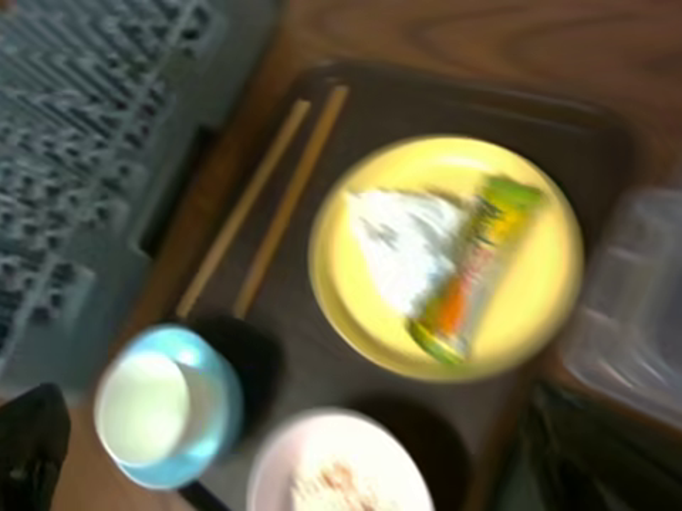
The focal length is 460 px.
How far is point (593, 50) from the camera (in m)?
0.349
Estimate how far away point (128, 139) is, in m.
0.409
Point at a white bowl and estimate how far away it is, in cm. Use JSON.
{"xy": [328, 435], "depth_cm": 32.3}
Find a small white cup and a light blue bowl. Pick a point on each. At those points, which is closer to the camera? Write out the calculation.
Small white cup: pixel (155, 406), depth ≈ 31.3 cm
Light blue bowl: pixel (171, 341), depth ≈ 37.4 cm
Compare the depths: 31.3 < 37.4
Closer to the camera: small white cup
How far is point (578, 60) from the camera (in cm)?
35.1
